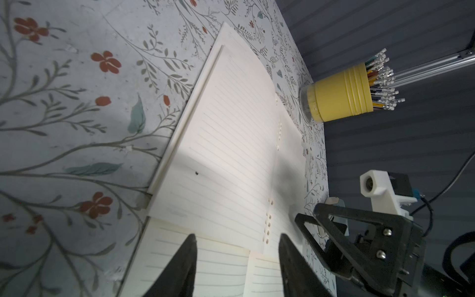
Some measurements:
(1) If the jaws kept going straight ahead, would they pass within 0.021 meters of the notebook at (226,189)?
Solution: No.
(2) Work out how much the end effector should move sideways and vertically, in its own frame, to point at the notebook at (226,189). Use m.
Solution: Left: 0.012 meters, down: 0.030 meters.
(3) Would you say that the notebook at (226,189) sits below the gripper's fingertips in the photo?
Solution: No.
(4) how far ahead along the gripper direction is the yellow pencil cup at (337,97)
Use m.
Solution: 0.358 meters.
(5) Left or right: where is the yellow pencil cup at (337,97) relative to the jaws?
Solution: Right.
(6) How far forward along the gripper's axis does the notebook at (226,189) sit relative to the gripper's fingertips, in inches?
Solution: 3.2 inches.
